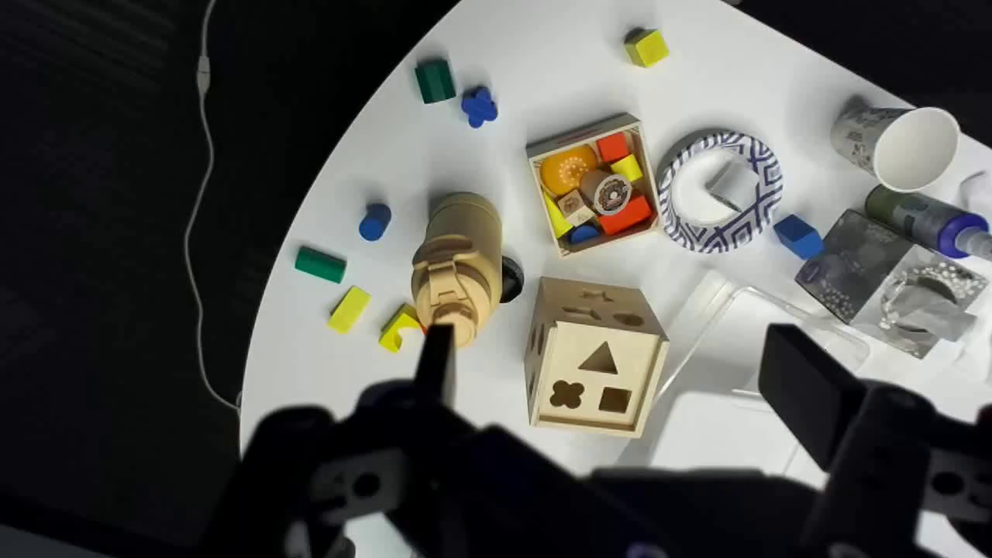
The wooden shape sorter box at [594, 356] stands 5.5 inches high.
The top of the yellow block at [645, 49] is 2.3 inches above the table.
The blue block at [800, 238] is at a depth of 27.3 inches.
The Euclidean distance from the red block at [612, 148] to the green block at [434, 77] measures 8.7 inches.
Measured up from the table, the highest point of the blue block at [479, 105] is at 1.4 inches.
